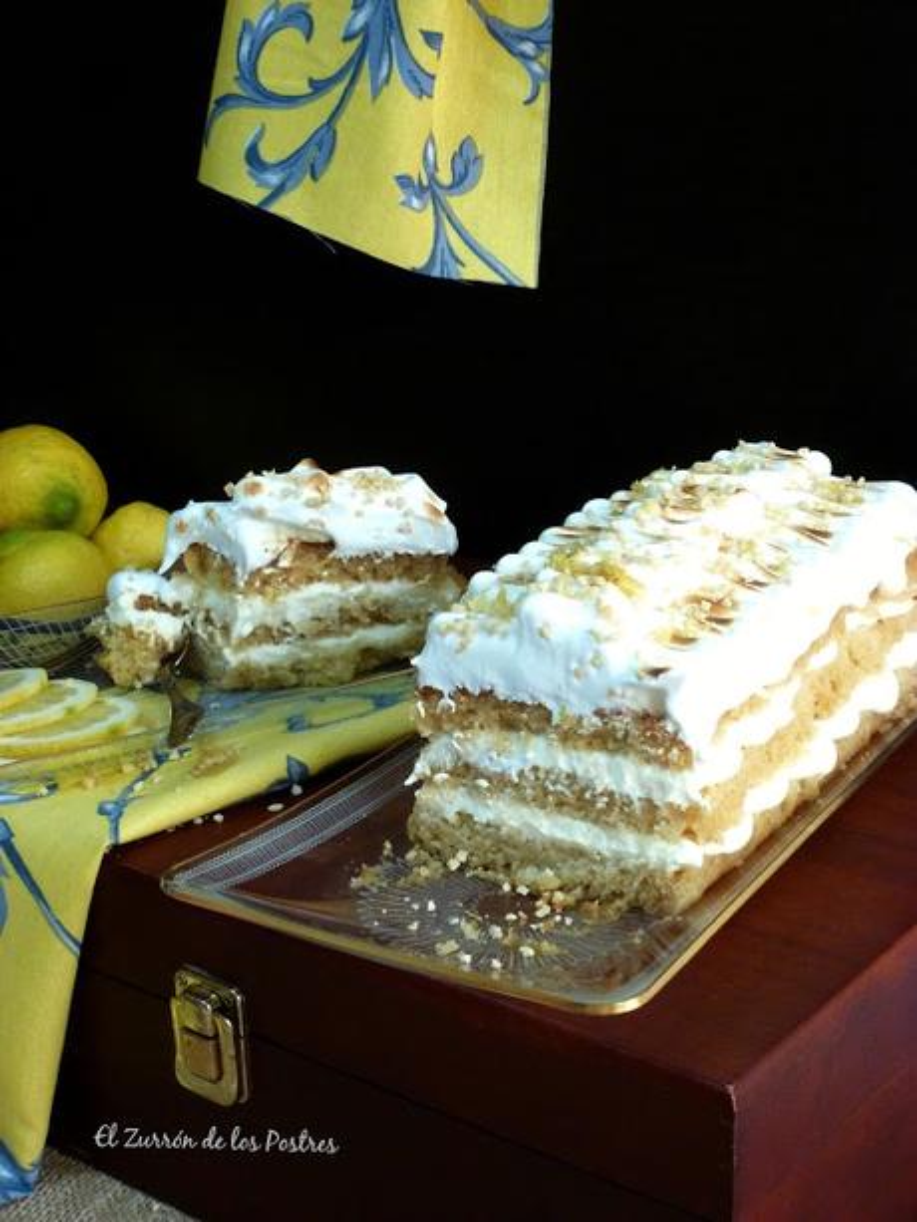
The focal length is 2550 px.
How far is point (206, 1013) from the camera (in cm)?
92.9
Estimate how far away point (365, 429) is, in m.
1.336
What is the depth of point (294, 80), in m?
1.186
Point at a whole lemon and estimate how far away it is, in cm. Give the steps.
Position in the image: (134, 535)
Edges: (102, 549), (168, 517)
Size in the image = sqrt((168 - 102)^2 + (549 - 517)^2) = 73 px
Real size: about 3.6 cm
Distance = focal length * real size / size in the image = 2550 * 3.6 / 73 = 125.8 cm
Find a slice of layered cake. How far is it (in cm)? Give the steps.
Position in the image: (290, 581)
Edges: (98, 632), (453, 537)
Size in the image = sqrt((453 - 98)^2 + (632 - 537)^2) = 367 px
Real size: about 15.9 cm
Distance = focal length * real size / size in the image = 2550 * 15.9 / 367 = 110.5 cm
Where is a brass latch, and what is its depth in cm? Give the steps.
Position in the image: (210, 1037)
Edges: (194, 967), (224, 1105)
Size in the image = sqrt((224 - 194)^2 + (1105 - 967)^2) = 141 px
Real size: about 5.2 cm
Distance = focal length * real size / size in the image = 2550 * 5.2 / 141 = 94.0 cm
